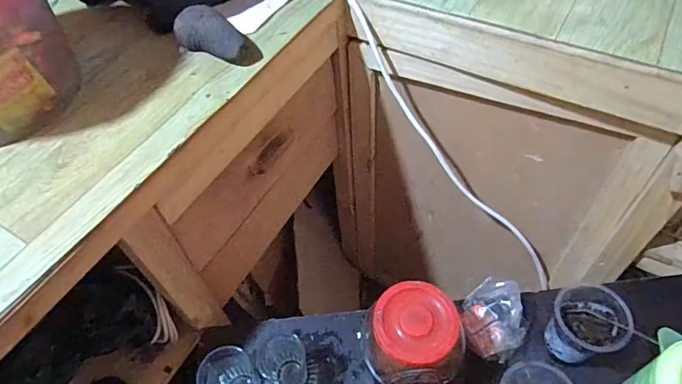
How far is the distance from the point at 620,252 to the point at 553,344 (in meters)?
0.290

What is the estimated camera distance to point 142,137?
545 millimetres

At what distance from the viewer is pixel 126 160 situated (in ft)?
1.716

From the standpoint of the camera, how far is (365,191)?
3.574ft

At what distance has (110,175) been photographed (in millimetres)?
512

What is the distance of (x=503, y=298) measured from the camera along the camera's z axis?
0.668 metres

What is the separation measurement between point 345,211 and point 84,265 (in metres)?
0.739

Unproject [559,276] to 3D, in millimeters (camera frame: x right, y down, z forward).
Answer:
(445, 171, 922)

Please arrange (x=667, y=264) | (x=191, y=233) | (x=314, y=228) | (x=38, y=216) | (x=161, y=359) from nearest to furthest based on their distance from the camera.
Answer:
(x=38, y=216) < (x=191, y=233) < (x=161, y=359) < (x=667, y=264) < (x=314, y=228)

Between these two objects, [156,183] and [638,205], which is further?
[638,205]

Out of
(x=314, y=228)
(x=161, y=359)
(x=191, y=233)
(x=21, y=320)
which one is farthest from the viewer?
(x=314, y=228)

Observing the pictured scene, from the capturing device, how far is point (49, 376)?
584 mm

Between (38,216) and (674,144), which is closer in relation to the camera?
(38,216)

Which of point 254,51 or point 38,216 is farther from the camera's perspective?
point 254,51

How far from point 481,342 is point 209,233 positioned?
0.424 metres

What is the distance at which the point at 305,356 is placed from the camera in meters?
0.665

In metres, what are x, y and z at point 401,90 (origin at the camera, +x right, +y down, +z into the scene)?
(0.110, -0.184, 0.823)

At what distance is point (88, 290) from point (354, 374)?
396 mm

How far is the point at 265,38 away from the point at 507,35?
34.4cm

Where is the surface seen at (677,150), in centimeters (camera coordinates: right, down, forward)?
(46.1, -5.7, 62.1)

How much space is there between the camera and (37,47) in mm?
547

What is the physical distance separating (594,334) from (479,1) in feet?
1.621

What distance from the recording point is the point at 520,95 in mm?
704
